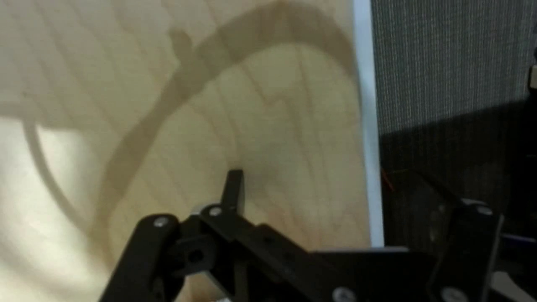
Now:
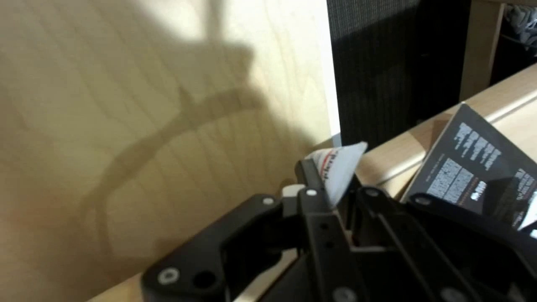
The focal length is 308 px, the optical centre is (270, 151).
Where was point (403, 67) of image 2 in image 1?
[502, 164]
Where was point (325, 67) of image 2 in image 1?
[370, 203]
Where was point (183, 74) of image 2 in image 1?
[191, 192]
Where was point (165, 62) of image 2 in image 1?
[173, 178]
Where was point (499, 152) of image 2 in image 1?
out of view
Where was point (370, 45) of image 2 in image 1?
[461, 135]
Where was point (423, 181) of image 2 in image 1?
out of view
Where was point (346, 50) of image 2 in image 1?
[431, 136]
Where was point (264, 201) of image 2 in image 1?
on the gripper
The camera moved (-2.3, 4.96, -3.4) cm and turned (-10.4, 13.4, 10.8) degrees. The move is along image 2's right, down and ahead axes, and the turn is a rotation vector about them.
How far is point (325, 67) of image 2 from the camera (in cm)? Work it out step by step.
Match in image 1: (370, 203)
Lens distortion: small
With the camera's turn undone = (370, 203) rotated by (10.4, -13.4, -10.8) degrees = (297, 134)
Disparity in y = 134 − 67 = 67 px
Pixels from centre = 134 − 151 = -17 px
Depth = (focal length × move down − pixels from centre × move ahead) ÷ disparity = (308 × 4.96 − (-17) × (-3.4)) ÷ 67 = (1527.68 − 57.8) ÷ 67 = 1469.88 ÷ 67 = 21.9 cm
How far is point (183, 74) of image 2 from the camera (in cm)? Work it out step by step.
Match in image 1: (191, 192)
Lens distortion: small
With the camera's turn undone = (191, 192) rotated by (10.4, -13.4, -10.8) degrees = (114, 159)
Disparity in y = 159 − 74 = 85 px
Pixels from centre = 159 − 151 = 8 px
Depth = (focal length × move down − pixels from centre × move ahead) ÷ disparity = (308 × 4.96 − 8 × (-3.4)) ÷ 85 = (1527.68 − (-27.2)) ÷ 85 = 1554.88 ÷ 85 = 18.3 cm
